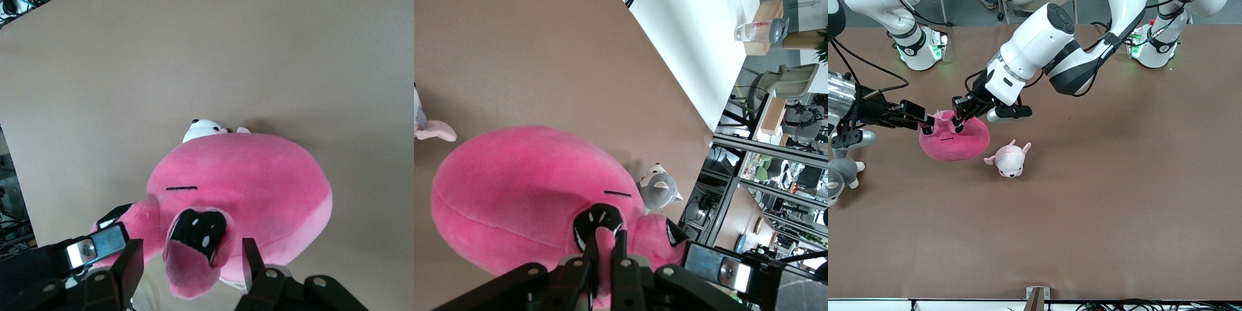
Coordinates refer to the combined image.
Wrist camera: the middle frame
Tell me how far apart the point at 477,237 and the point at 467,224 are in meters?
0.011

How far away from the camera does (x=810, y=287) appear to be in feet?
0.734

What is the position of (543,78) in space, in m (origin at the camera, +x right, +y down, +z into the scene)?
(-0.155, -0.156, 0.516)

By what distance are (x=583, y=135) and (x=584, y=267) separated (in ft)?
1.710

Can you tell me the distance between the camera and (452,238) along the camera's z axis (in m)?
0.171

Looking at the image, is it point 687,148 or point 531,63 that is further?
point 687,148

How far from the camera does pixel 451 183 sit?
17.5 centimetres

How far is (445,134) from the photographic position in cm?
29.7

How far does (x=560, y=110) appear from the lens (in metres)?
0.562

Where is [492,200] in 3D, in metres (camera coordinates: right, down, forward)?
(-0.088, 0.030, 0.175)

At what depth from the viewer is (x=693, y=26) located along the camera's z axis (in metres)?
0.836

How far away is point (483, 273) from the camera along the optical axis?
0.508m

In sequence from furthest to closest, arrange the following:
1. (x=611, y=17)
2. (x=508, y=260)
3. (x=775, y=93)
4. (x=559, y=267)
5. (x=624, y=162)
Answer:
(x=775, y=93) > (x=624, y=162) > (x=611, y=17) > (x=508, y=260) > (x=559, y=267)

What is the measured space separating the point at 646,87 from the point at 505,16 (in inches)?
16.21

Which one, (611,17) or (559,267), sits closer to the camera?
(559,267)

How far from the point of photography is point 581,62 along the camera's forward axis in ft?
1.874

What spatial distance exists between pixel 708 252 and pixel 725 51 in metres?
0.988
